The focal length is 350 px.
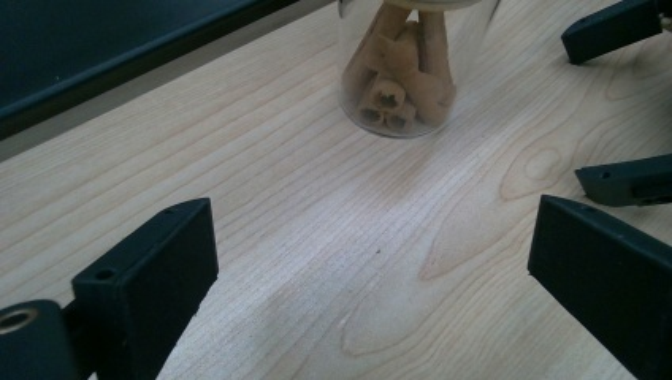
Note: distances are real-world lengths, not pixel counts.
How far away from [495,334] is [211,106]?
158 mm

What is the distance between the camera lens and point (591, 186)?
14.3 cm

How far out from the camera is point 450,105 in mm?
158

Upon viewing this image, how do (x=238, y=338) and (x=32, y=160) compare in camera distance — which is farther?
(x=32, y=160)

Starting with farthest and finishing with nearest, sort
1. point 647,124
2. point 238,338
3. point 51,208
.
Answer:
point 647,124 → point 51,208 → point 238,338

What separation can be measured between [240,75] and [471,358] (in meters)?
0.167

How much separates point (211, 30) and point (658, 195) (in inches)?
8.48

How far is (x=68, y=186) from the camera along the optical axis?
0.147m

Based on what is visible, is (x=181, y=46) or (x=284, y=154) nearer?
(x=284, y=154)

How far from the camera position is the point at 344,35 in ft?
0.453

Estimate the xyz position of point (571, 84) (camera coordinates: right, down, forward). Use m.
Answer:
(0.127, -0.057, 0.184)

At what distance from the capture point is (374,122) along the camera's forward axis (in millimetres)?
159

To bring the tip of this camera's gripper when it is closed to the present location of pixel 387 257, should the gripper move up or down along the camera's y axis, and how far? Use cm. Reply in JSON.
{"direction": "down", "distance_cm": 1.9}

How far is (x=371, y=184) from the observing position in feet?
0.498

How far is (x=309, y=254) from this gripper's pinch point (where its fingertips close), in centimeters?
3.5

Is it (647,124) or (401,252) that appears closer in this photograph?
(401,252)

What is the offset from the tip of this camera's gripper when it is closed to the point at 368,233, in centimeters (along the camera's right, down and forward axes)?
(0.4, 1.0, 2.7)

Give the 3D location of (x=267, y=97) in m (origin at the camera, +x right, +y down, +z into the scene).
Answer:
(-0.035, -0.047, 0.174)

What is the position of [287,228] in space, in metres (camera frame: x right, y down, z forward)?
(-0.020, 0.016, 0.141)

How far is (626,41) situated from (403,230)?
151 millimetres

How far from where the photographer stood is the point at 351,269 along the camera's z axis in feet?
0.437

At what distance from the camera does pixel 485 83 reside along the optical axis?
0.183 m

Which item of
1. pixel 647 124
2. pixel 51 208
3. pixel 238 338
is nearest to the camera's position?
pixel 238 338

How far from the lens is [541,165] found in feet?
0.523

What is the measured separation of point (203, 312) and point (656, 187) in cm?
17.2

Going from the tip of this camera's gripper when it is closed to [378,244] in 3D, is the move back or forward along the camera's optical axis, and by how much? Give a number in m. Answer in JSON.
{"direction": "forward", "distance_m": 0.025}
